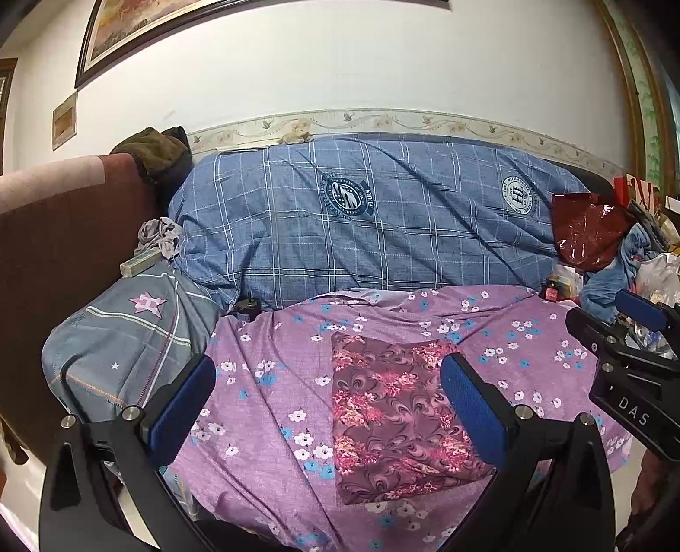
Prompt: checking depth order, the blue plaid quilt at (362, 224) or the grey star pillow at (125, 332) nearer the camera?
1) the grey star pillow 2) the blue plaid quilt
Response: 1

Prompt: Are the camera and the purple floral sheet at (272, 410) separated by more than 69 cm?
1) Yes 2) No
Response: 2

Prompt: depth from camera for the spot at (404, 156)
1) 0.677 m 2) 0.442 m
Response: 1

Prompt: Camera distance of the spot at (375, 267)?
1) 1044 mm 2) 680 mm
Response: 2

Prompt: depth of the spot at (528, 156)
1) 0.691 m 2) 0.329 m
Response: 1

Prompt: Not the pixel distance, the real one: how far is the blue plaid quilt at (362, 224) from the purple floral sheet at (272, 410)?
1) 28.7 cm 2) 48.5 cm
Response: 2

